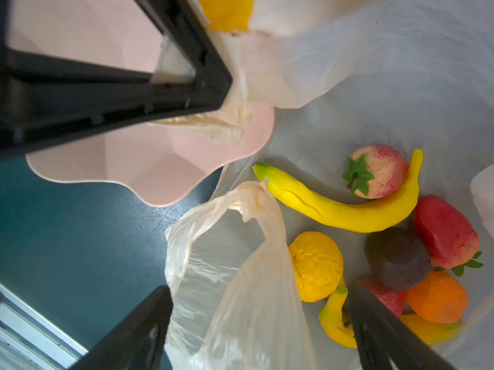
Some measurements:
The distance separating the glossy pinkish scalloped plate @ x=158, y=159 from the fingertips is 6.6 inches.
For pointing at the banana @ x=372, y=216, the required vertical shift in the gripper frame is down.
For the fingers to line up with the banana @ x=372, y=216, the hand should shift 5.0 inches to the right.
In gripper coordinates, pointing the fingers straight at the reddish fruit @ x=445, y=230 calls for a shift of 7.9 inches to the right and 2.1 inches down.
